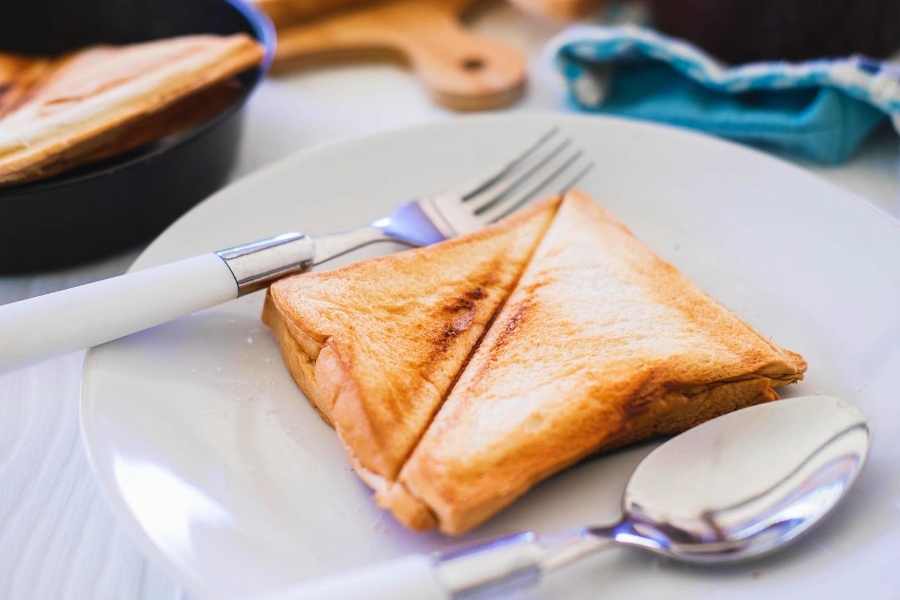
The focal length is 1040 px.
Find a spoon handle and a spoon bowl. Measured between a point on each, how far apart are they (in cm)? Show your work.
Spoon handle: pixel (515, 559), depth ≈ 19.3 cm
Spoon bowl: pixel (745, 479), depth ≈ 21.9 cm
Gap across the image ≈ 5.1 cm
Depth gap = 21.9 - 19.3 = 2.6 cm
Straight-line distance = sqrt(gap across the image^2 + depth gap^2) = sqrt(5.1^2 + 2.6^2) = 5.7 cm
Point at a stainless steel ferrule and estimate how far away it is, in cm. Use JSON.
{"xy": [268, 260], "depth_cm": 26.1}
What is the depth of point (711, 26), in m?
0.362
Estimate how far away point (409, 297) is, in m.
0.260
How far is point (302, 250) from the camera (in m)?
0.268
